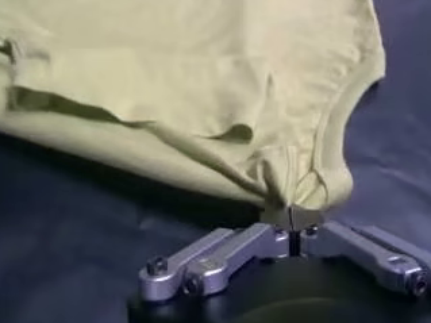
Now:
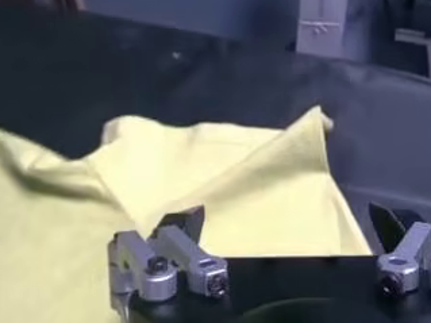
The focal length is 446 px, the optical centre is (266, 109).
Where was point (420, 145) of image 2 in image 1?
out of view
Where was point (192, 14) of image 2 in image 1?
out of view
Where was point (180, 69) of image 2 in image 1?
out of view
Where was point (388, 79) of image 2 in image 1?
out of view
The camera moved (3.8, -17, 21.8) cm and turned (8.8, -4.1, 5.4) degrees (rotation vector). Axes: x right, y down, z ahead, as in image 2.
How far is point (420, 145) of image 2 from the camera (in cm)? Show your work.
Same point in image 1: out of view, so can't triangulate
Estimated depth ≈ 32.6 cm
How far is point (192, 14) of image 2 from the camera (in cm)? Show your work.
Same point in image 1: out of view, so can't triangulate
Estimated depth ≈ 199.9 cm
